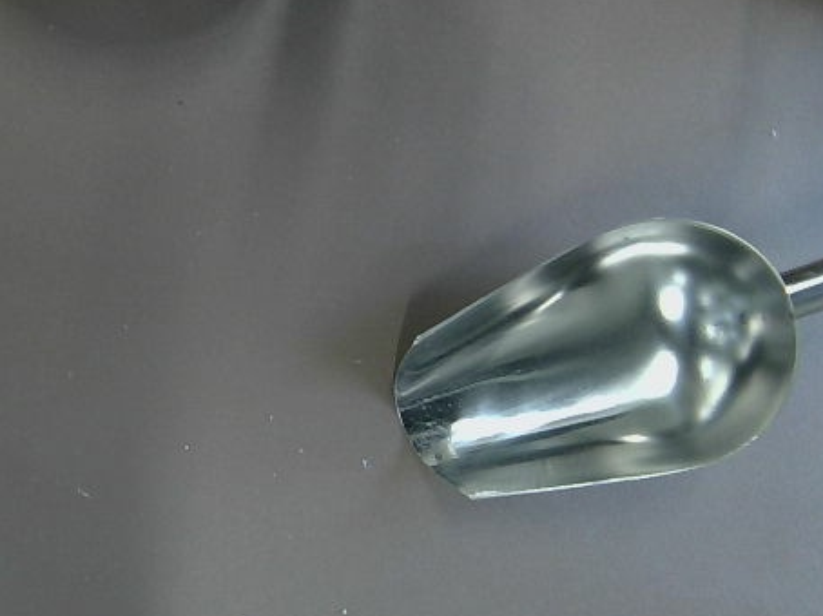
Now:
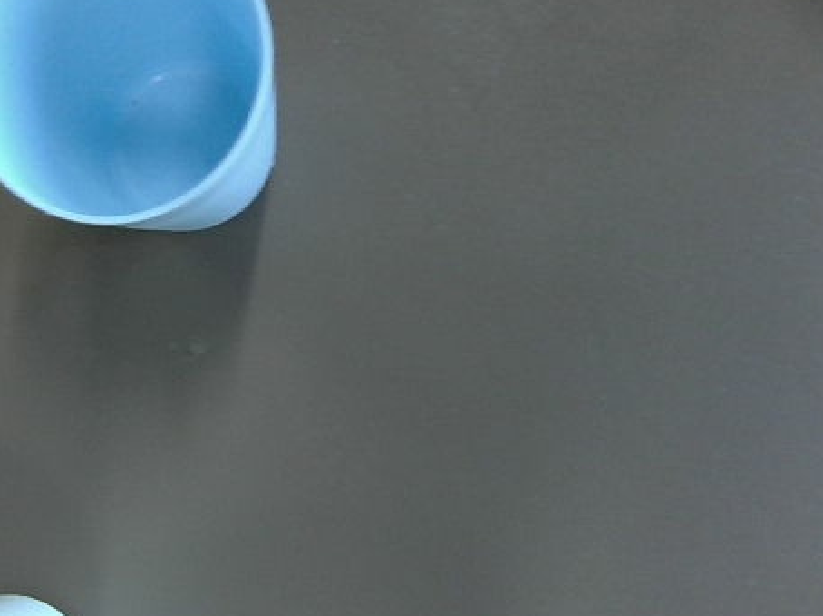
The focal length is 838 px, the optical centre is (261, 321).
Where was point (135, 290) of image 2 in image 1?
out of view
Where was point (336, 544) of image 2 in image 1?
out of view
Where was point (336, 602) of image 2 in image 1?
out of view
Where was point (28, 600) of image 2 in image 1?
out of view
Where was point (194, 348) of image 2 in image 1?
out of view
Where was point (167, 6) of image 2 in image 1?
out of view
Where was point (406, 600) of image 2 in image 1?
out of view
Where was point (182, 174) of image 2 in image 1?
out of view
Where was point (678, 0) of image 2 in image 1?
out of view
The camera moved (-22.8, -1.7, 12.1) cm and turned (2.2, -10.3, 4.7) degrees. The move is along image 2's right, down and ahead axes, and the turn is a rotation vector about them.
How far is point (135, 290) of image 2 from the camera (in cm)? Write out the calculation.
In image 1: out of view, so can't triangulate
Depth by eye ≈ 27.6 cm
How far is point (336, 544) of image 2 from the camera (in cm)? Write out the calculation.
In image 1: out of view, so can't triangulate
Depth by eye ≈ 26.3 cm
